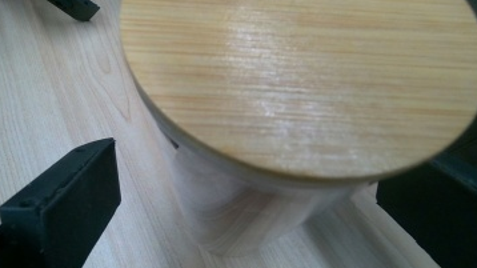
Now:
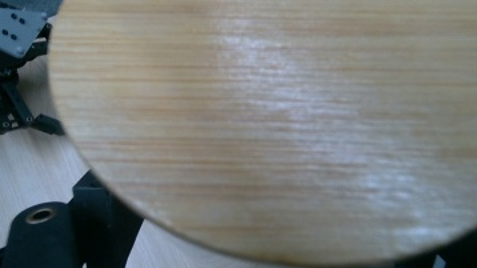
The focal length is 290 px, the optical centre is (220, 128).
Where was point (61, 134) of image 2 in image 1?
[82, 20]
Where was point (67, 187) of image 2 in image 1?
[81, 84]
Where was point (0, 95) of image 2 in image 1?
out of view
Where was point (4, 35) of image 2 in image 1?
out of view
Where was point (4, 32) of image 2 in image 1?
out of view
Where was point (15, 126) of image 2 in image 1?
out of view
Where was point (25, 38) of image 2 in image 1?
out of view
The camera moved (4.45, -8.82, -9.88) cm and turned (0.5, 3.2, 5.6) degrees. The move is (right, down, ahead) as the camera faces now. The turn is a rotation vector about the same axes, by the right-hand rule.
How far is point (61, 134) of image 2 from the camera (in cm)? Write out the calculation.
In image 1: (82, 20)
Lens distortion: small
Without the rotation = (82, 20) rotated by (-0.5, -3.2, -5.6) degrees = (52, 35)
Parallax in y = 35 - 134 = -99 px
Pixels from centre = 35 - 128 = -93 px
Depth = (focal length * move down - pixels from centre * move ahead) / parallax = (290 * (-8.82) - (-93) * (-9.88)) / (-99) = (-2557.8 - 918.84) / (-99) = -3476.64 / (-99) = 35.1 cm
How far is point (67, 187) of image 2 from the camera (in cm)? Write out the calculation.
In image 1: (81, 84)
Lens distortion: small
Without the rotation = (81, 84) rotated by (-0.5, -3.2, -5.6) degrees = (57, 100)
Parallax in y = 100 - 187 = -87 px
Pixels from centre = 100 - 128 = -28 px
Depth = (focal length * move down - pixels from centre * move ahead) / parallax = (290 * (-8.82) - (-28) * (-9.88)) / (-87) = (-2557.8 - 276.64) / (-87) = -2834.44 / (-87) = 32.6 cm
